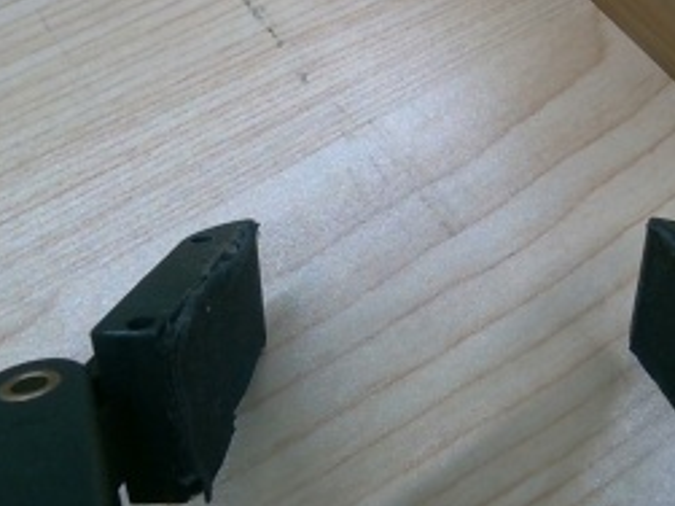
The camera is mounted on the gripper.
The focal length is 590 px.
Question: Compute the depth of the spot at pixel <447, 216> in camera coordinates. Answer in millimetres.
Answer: about 114 mm

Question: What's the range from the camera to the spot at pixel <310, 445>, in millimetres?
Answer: about 98 mm

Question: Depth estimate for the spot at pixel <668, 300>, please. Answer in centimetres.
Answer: about 7.8 cm

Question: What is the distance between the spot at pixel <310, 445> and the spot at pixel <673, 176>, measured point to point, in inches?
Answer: about 3.6 in

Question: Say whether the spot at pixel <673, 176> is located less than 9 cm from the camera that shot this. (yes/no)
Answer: no

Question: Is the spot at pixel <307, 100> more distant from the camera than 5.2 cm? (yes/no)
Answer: yes

